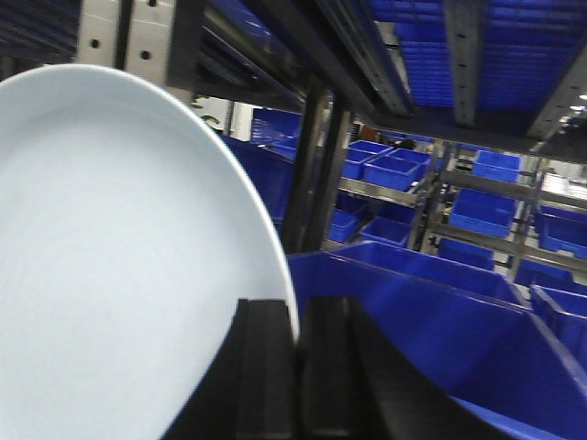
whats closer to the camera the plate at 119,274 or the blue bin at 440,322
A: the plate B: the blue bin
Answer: A
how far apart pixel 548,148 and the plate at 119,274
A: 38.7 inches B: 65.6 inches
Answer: A
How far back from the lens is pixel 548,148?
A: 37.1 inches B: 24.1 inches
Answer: A
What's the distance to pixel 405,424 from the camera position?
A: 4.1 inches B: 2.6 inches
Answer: B
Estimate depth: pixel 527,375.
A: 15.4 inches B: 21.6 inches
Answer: B
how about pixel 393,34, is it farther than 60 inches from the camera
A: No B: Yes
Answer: A
